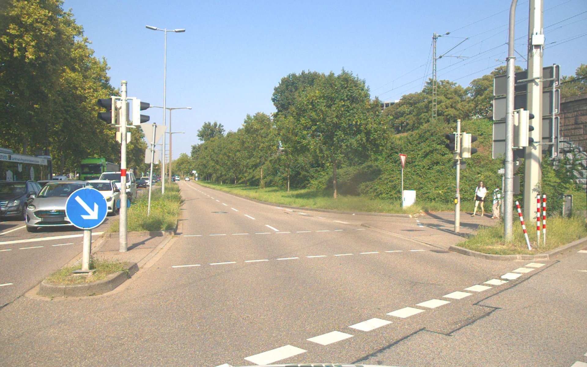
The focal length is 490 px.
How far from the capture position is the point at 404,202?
26629 mm

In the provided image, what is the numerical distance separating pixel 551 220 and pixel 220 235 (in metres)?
9.40

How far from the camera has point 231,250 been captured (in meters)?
11.3

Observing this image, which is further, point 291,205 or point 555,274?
point 291,205

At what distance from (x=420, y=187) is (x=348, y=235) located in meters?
16.4

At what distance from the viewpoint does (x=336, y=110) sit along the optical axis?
31.5 metres

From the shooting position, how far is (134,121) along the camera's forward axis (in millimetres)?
10633

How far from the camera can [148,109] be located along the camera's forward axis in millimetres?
10704

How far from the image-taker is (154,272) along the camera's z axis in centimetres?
852

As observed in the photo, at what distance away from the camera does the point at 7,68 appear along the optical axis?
31.0 m

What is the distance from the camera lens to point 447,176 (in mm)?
30110

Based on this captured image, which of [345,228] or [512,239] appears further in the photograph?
[345,228]

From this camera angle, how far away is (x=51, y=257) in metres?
9.91

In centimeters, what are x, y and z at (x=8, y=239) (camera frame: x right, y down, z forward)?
(-759, 148, 1291)

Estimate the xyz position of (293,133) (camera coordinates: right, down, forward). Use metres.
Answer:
(-0.31, -3.12, 34.11)

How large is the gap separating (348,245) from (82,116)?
3583 centimetres

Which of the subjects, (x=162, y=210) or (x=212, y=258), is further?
(x=162, y=210)

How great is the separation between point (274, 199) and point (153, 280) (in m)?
28.4

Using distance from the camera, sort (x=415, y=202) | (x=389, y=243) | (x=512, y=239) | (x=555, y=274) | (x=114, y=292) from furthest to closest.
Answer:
1. (x=415, y=202)
2. (x=389, y=243)
3. (x=512, y=239)
4. (x=555, y=274)
5. (x=114, y=292)

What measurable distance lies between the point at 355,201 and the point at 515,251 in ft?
66.3

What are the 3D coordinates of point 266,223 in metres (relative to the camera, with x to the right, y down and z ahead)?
(-1.18, 1.51, 18.37)

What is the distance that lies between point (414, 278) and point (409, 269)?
0.77m

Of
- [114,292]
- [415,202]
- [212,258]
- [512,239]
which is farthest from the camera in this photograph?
[415,202]
